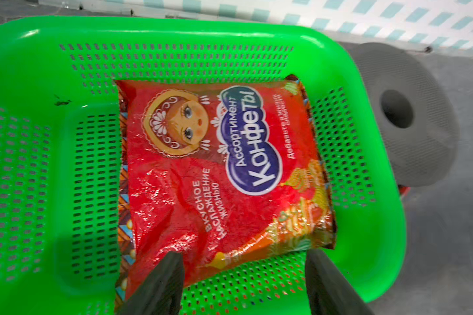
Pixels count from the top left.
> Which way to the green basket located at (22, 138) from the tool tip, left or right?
I'd say left.
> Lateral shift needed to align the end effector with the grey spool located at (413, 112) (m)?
0.240 meters to the right to line up with the grey spool located at (413, 112).
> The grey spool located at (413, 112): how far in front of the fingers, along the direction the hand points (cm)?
Around 22.6 centimeters to go.
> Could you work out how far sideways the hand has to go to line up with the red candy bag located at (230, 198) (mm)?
11 millimeters to the left, roughly.
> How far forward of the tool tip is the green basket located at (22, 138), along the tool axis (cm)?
12.4 centimeters or so.
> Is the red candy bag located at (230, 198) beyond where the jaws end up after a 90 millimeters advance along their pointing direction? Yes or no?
yes
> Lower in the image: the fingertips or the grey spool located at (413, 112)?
In the image, the fingertips appear lower than the grey spool located at (413, 112).
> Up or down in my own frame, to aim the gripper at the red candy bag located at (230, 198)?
To aim directly at the red candy bag located at (230, 198), the end effector must shift, in its own frame, down.
